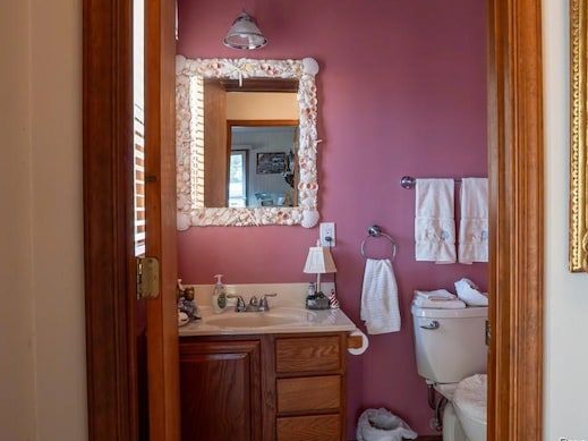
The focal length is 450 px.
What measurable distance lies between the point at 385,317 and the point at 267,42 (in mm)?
1529

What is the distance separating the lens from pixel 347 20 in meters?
2.33

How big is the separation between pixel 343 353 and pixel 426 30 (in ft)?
5.61

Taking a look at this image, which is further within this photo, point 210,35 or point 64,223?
point 210,35

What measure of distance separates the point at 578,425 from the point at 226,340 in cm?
126

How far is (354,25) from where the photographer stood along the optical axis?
2331mm

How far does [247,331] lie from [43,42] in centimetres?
127

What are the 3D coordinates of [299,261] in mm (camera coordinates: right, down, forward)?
(32, 212, 2360)

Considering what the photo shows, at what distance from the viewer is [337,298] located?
234cm

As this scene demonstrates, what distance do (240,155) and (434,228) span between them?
107 cm

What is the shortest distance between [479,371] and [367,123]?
137 cm

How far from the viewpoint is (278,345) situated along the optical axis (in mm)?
1858

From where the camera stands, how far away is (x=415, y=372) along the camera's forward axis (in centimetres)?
240

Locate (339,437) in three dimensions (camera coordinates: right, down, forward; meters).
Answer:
(0.19, 0.90, 1.88)

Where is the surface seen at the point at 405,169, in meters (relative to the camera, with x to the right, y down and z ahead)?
(0.59, -0.27, 2.38)

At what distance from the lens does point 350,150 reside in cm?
236

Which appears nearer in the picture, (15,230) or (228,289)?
(15,230)

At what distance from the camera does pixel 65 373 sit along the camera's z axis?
2.99ft

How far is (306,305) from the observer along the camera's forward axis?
2279 millimetres

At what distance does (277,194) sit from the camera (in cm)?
236

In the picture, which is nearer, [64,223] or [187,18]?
[64,223]
